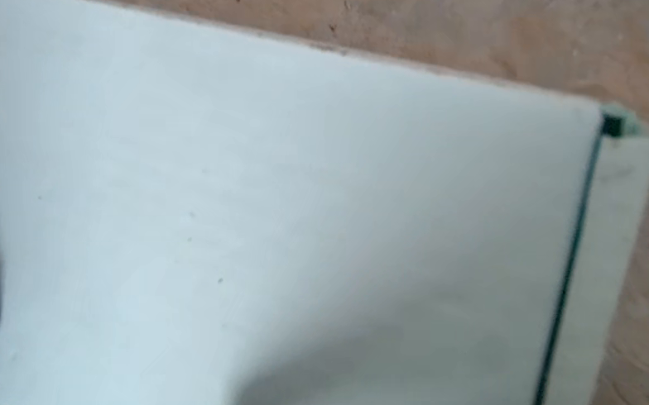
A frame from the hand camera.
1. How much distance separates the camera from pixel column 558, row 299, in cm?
7.4cm
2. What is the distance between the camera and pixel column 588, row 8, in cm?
10.7cm
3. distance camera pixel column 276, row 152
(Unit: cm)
9.3cm
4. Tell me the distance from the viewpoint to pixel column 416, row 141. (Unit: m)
0.081m
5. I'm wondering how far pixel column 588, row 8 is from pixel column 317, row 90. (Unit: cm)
6.2cm
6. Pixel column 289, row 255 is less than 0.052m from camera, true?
no
